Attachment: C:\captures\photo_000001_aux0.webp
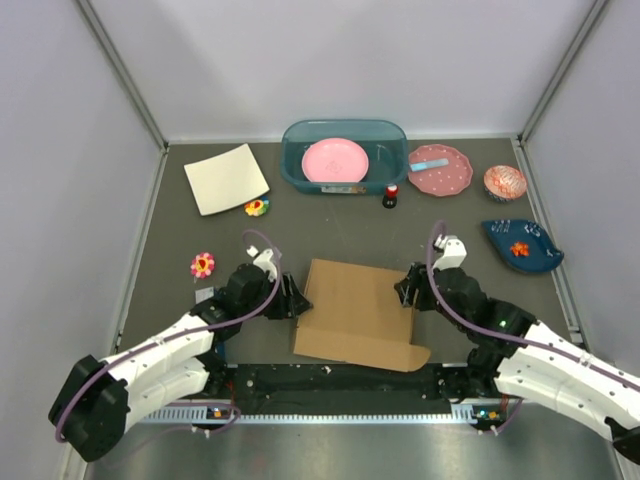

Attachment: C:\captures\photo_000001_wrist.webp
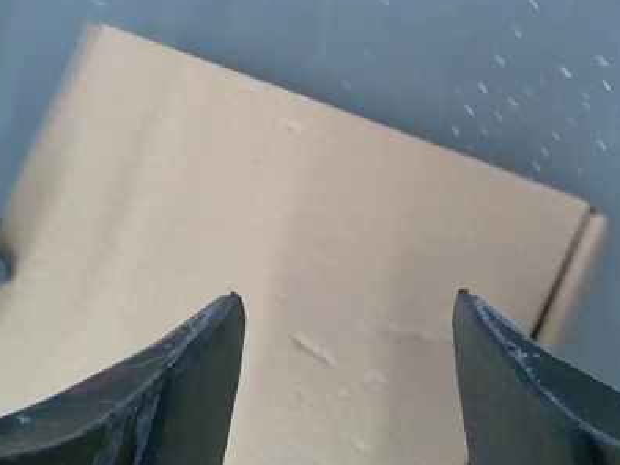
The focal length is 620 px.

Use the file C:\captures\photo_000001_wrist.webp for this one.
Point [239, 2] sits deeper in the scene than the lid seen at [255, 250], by 10.6 cm.
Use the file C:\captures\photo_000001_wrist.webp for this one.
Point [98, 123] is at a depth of 30.2 cm.
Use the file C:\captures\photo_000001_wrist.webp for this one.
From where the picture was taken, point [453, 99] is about 28.8 cm away.
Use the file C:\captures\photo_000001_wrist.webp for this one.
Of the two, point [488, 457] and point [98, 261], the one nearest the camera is point [488, 457].
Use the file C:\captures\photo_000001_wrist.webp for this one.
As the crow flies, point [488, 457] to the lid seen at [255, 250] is 15.4 cm.
